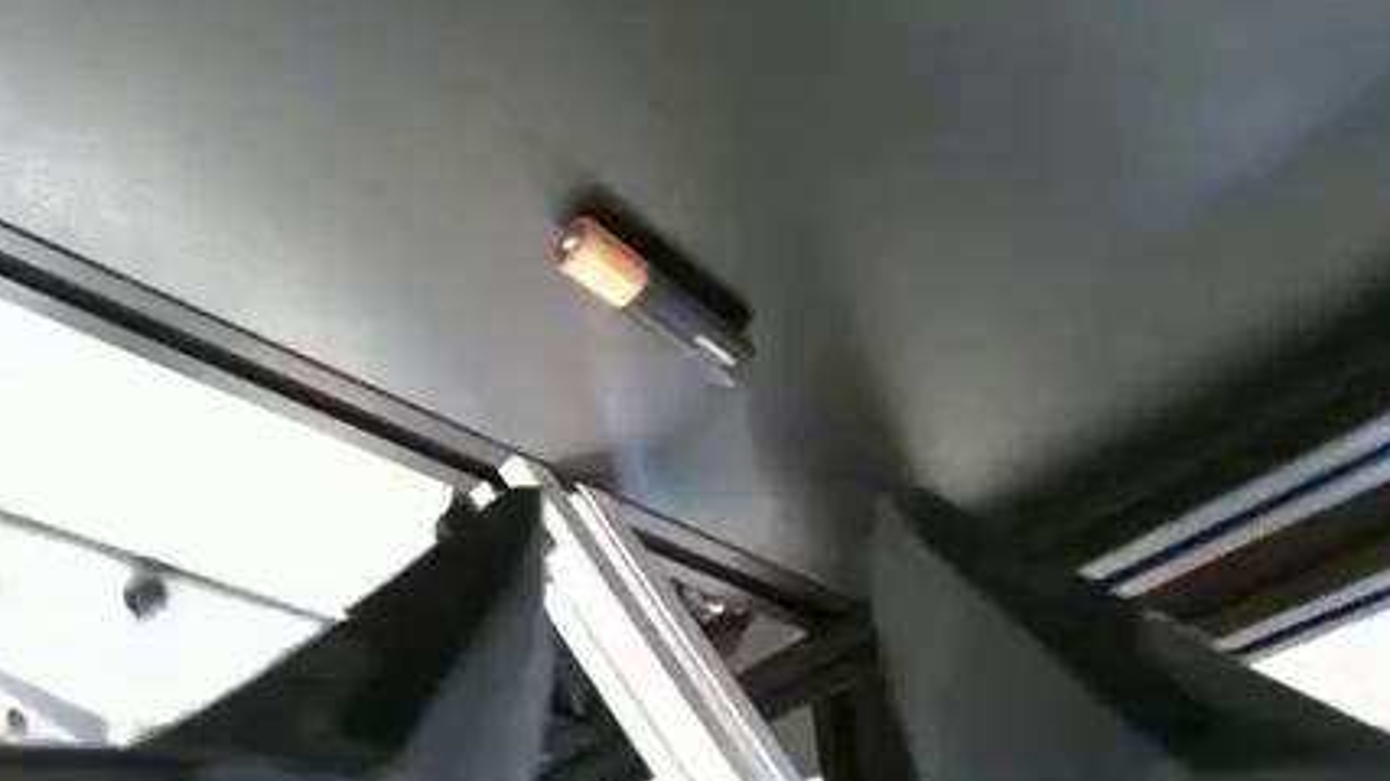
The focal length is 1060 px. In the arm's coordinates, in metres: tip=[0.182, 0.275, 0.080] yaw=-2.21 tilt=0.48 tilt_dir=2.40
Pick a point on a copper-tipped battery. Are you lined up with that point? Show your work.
Copper-tipped battery: pixel (613, 271)
Where the gripper would land: (696, 90)
Error right in the picture ~ -0.012 m
Error up in the picture ~ -0.031 m
Picture right, in the arm's axes = (cos(yaw), sin(yaw)) = (cos(-2.21), sin(-2.21)) = (-0.597, -0.803)
Picture up, in the arm's axes = (-sin(yaw), cos(yaw)) = (0.803, -0.597)
Move = error right * picture right + error up * picture up = -0.012 * (-0.597, -0.803) + (-0.031) * (0.803, -0.597) = (-0.018, 0.028) m
New position = tip + move = (0.182, 0.275) + (-0.018, 0.028) = (0.164, 0.303) m
Distance to move = sqrt((-0.018)**2 + 0.028**2) = 0.033 m
Lined up (within 0.02 m)? 0.033 >= 0.02, so no
